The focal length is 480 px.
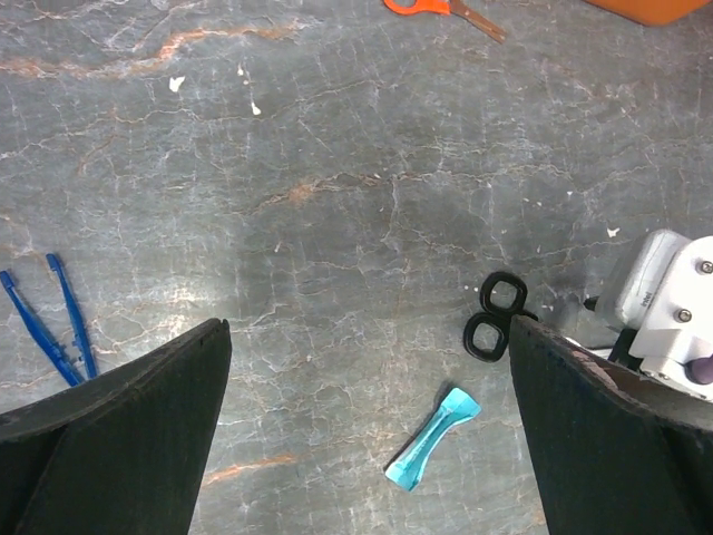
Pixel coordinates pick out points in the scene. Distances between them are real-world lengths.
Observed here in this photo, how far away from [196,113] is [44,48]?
3.42 inches

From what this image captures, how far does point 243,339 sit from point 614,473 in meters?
0.244

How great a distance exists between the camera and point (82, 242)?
0.279 meters

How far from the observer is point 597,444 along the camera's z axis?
8.8 centimetres

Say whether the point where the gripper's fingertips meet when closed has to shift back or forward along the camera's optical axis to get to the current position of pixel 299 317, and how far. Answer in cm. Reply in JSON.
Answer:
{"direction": "forward", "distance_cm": 15.5}

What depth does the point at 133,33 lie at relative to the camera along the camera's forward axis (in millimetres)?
283

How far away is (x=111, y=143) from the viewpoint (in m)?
0.282

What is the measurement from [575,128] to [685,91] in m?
0.106

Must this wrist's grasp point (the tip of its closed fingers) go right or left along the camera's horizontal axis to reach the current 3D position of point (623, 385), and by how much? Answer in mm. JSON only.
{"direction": "right", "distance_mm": 47}

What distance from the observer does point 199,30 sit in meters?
0.291

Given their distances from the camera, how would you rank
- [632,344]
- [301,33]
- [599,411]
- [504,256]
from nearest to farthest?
[599,411]
[632,344]
[301,33]
[504,256]

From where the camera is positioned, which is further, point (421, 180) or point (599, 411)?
point (421, 180)

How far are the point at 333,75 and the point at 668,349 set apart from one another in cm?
24.2

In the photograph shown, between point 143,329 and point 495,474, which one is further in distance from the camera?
point 495,474

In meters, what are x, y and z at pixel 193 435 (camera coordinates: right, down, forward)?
(-0.039, 0.041, 0.118)

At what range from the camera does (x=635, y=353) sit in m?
0.174

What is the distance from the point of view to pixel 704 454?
0.059 metres

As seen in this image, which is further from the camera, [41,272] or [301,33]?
[301,33]

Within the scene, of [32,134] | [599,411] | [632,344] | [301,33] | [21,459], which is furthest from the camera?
[301,33]

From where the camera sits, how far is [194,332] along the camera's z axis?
130 millimetres

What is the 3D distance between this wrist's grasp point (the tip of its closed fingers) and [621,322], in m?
0.099

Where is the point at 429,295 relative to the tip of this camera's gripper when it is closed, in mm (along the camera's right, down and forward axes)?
(45, 0, 172)

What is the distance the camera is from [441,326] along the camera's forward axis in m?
0.323

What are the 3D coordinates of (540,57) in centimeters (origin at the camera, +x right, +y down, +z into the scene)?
(13.1, -14.9, 33.6)

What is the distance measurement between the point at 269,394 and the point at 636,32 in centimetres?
37.2

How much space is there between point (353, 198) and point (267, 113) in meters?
0.074

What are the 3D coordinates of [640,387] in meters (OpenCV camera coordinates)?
(0.053, 0.023, 0.088)
